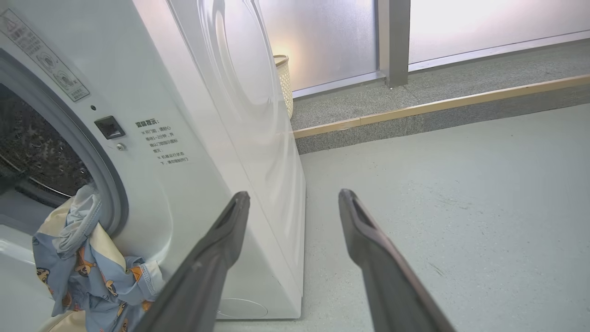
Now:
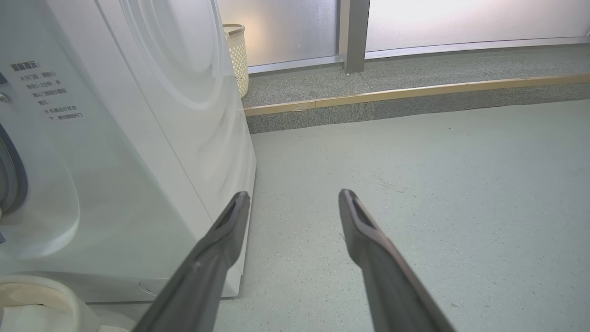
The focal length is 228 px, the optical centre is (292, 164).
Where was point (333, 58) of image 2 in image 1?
[374, 74]
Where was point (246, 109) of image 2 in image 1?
[294, 132]
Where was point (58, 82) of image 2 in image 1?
[171, 134]
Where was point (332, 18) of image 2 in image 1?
[371, 37]
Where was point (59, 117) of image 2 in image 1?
[168, 161]
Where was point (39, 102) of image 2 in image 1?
[154, 150]
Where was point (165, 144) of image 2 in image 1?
[244, 176]
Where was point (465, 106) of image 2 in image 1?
[527, 110]
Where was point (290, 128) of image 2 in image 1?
[336, 147]
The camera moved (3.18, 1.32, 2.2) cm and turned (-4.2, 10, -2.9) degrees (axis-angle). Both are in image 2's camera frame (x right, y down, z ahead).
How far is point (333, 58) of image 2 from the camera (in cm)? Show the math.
In image 1: (374, 74)
Lens distortion: small
Corrected for the turn = (374, 74) rotated by (4.2, -10, 2.9) degrees = (338, 62)
Shift in x = 338 − 333 = 5 px, too small to triangulate
Depth by eye ≈ 111.3 cm
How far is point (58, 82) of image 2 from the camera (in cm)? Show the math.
In image 1: (171, 134)
Lens distortion: too large to triangulate
Depth by eye ≈ 16.5 cm
